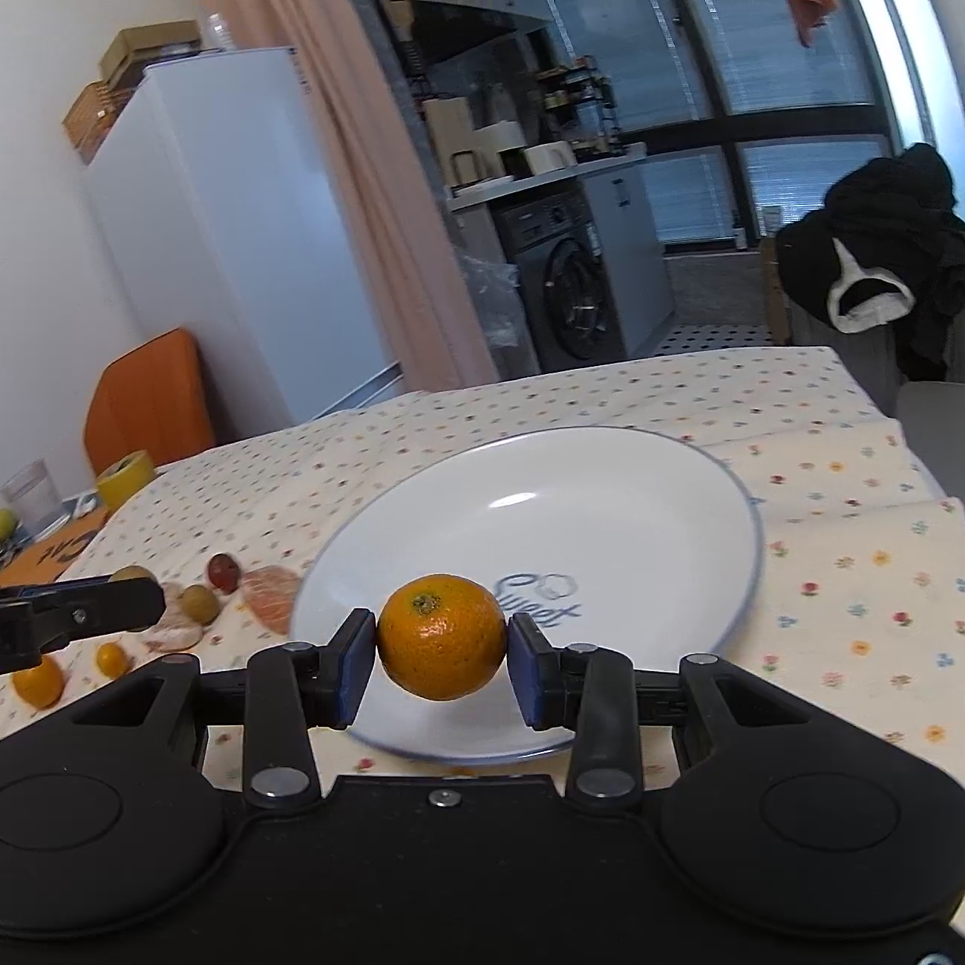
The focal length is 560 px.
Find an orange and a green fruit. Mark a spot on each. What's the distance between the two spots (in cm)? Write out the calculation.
Orange: at (442, 631), depth ≈ 12.9 cm
Green fruit: at (1, 520), depth ≈ 72.0 cm
Difference in the image plane ≈ 75.8 cm
Depth difference = 72.0 − 12.9 = 59.1 cm
Straight-line distance = √(difference in the image plane² + depth difference²) = √(75.8² + 59.1²) = 96.1 cm
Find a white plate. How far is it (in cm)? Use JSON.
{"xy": [623, 537], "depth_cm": 25.7}
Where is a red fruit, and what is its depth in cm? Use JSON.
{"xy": [224, 574], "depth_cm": 34.9}
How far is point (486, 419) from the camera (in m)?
0.457
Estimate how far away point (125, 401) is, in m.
1.214
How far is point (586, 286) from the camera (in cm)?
186.6
